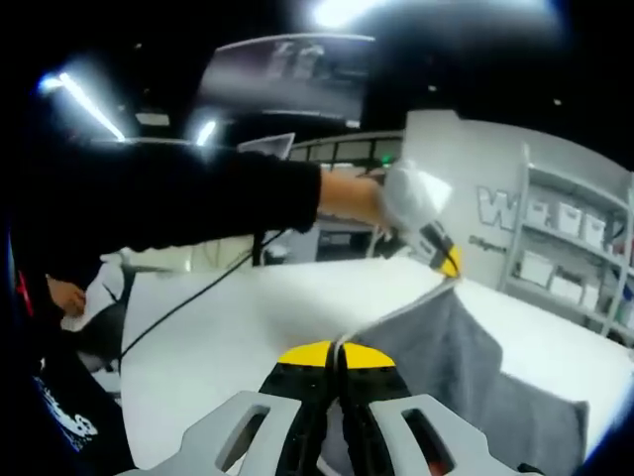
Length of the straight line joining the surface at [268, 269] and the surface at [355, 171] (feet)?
~12.6ft
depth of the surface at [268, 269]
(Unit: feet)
~1.9ft
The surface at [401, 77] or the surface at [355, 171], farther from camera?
the surface at [355, 171]
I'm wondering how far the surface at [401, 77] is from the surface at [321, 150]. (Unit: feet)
~9.6ft
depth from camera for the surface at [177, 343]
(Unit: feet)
~0.7ft
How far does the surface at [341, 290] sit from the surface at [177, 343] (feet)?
~1.3ft
